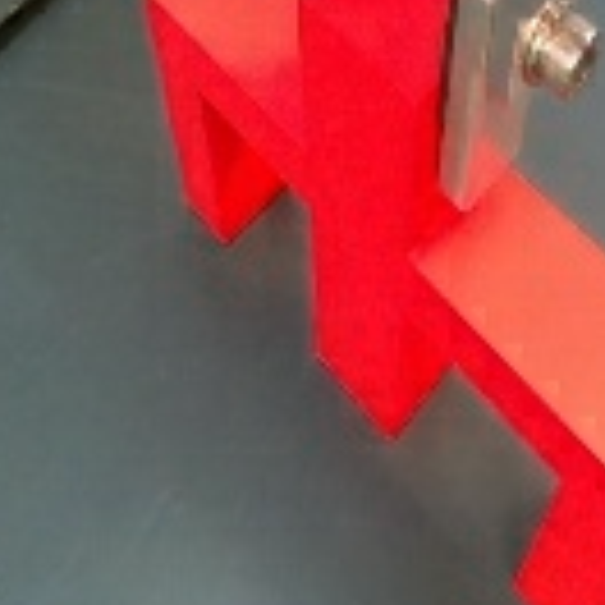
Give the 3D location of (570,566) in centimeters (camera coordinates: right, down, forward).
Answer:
(5.9, 4.3, 15.6)

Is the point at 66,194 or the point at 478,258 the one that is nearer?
the point at 478,258

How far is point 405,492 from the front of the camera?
19.7 cm

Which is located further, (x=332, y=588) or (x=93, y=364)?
(x=93, y=364)

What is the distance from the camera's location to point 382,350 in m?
0.18

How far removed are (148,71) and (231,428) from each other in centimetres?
11.7

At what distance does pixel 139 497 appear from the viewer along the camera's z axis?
0.661 ft

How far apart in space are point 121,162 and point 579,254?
0.16 m

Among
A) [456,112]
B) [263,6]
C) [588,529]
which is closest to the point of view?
[456,112]

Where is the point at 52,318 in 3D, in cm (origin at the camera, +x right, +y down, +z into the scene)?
(-7.6, 0.3, 22.7)

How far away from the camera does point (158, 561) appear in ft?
0.64

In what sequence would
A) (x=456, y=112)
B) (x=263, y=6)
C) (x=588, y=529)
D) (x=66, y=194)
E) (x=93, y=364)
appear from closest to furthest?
(x=456, y=112)
(x=588, y=529)
(x=263, y=6)
(x=93, y=364)
(x=66, y=194)

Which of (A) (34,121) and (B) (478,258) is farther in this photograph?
(A) (34,121)

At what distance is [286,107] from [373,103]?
4.1 centimetres

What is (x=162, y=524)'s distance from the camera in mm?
198

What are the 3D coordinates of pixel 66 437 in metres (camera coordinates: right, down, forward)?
(-0.066, 0.028, 0.210)

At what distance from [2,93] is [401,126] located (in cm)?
19.4

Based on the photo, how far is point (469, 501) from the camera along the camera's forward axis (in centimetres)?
19.5

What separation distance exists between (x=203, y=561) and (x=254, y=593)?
0.59 inches

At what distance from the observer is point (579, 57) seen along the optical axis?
10.7 centimetres

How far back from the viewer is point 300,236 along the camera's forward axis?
23.5cm

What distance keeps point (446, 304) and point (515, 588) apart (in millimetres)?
72

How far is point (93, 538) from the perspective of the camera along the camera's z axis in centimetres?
19.8
